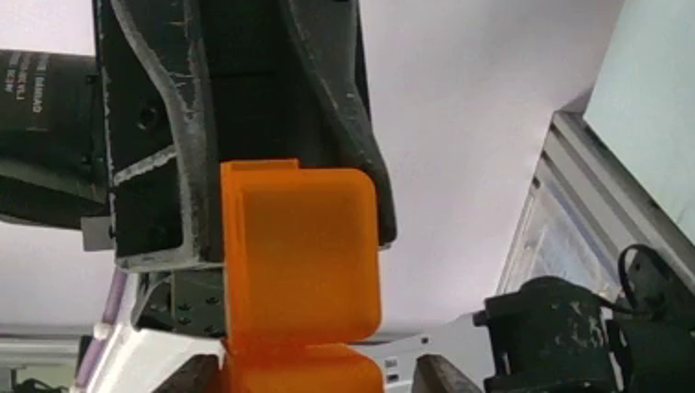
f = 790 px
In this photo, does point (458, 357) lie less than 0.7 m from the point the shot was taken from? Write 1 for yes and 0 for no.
1
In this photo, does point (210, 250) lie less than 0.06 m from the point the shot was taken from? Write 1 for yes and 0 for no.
0
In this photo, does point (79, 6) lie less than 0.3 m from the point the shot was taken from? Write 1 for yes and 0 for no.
0
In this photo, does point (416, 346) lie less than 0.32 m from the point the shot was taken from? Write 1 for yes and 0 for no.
0
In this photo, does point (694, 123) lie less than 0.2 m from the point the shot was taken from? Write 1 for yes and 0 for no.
0
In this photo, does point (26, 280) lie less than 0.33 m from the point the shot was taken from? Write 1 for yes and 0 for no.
0
